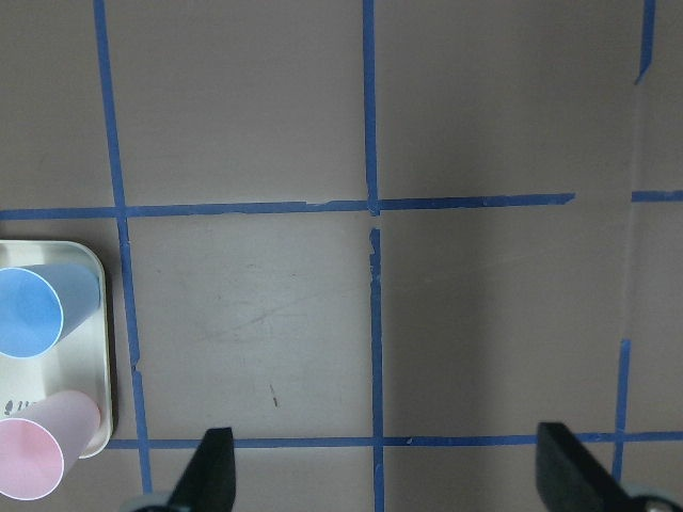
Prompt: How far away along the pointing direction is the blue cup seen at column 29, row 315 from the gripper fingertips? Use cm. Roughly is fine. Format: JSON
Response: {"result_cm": 29}

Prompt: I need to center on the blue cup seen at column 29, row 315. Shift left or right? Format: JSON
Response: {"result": "left"}

